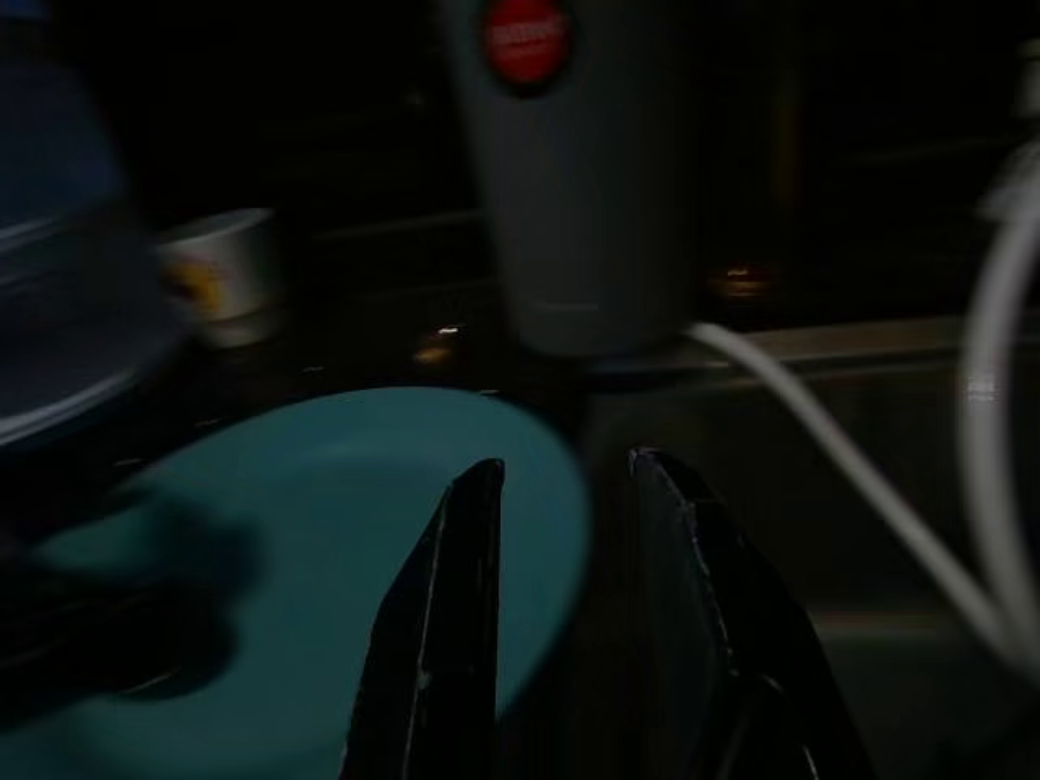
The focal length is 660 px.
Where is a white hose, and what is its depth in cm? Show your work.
Pixel: (954, 577)
Opposite edges: (710, 323), (1018, 642)
Span in the image = sqrt((1018 - 710)^2 + (642 - 323)^2) = 443 px
Real span: about 20.6 cm
Depth = focal length * real span / span in the image = 660 * 20.6 / 443 = 30.7 cm
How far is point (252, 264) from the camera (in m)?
0.453
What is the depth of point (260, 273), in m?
0.460
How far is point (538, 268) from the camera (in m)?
0.344
